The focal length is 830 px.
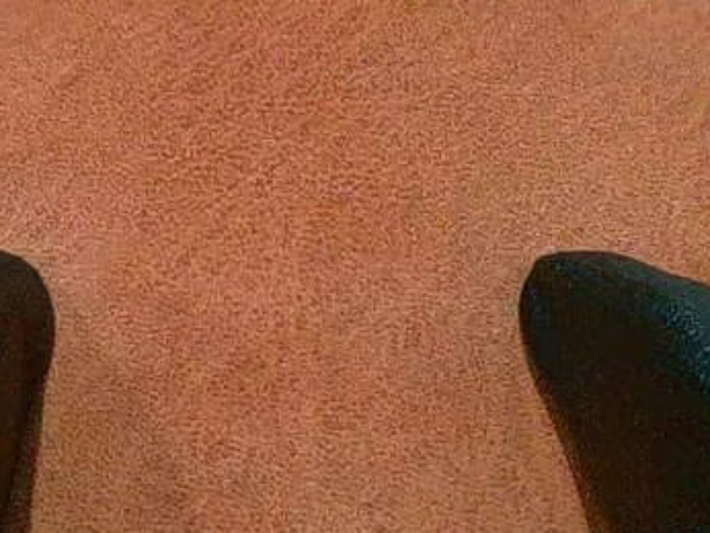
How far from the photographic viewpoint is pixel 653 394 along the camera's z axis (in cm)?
8.5

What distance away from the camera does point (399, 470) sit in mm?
103

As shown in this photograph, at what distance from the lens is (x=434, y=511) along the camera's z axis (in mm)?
102

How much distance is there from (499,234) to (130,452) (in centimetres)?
5.6

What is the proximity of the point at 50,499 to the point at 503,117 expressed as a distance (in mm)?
81

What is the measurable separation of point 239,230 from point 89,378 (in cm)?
2.8

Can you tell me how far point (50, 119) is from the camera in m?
0.12

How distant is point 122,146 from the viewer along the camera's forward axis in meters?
0.12

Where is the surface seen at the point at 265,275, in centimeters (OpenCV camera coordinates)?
(-1.2, 0.1, 11.0)

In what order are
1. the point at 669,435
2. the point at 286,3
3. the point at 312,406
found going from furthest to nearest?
the point at 286,3, the point at 312,406, the point at 669,435

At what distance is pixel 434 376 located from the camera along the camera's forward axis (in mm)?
108

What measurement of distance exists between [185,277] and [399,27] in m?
0.05

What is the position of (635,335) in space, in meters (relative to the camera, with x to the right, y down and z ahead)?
(0.028, 0.007, 0.088)

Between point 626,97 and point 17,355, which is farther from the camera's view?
point 626,97

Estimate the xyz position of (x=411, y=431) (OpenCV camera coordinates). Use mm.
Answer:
(7, 20, 105)

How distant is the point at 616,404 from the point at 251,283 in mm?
46

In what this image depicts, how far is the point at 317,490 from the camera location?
0.10 m

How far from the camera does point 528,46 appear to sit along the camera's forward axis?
130 millimetres

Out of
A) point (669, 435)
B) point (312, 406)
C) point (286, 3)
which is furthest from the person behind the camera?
point (286, 3)

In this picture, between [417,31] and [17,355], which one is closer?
[17,355]

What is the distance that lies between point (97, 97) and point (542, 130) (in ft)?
0.21

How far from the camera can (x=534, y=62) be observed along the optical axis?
12.9 cm

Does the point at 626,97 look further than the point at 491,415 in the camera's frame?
Yes
